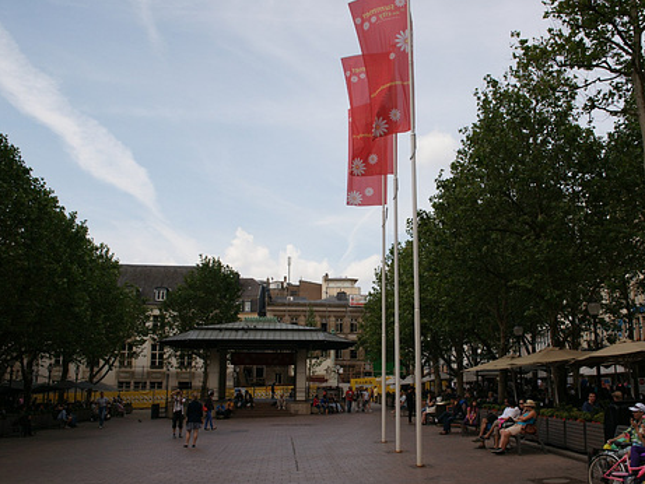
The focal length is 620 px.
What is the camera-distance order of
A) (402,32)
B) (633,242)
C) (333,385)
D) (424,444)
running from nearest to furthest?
(402,32), (424,444), (633,242), (333,385)

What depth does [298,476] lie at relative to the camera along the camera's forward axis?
1310 cm

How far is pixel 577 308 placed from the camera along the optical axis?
2607cm

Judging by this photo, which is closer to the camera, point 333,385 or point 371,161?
point 371,161

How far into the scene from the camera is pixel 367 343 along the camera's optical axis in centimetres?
5538

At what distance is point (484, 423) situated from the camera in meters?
18.6

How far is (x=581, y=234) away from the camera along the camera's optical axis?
23.7 metres

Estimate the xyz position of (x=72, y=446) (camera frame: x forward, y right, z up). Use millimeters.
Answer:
(22696, -8942, -7357)

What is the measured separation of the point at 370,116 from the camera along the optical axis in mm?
16796

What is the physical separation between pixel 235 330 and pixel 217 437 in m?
18.1

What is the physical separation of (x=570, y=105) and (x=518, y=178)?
3.68m

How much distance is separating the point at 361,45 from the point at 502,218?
12.3 meters

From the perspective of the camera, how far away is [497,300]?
3068 cm

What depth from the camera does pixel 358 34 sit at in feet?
52.4

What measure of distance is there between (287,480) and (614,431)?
663 cm

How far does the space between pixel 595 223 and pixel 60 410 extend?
1202 inches

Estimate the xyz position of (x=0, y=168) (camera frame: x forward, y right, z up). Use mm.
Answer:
(28424, -14081, 3206)

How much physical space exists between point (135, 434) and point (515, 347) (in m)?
32.8

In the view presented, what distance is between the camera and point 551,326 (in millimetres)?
25054

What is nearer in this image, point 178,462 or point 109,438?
point 178,462

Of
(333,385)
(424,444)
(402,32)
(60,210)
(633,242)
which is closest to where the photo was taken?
(402,32)

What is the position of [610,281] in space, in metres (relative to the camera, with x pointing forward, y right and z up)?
(22.67, 10.87, -1.50)

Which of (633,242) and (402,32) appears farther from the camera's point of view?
(633,242)
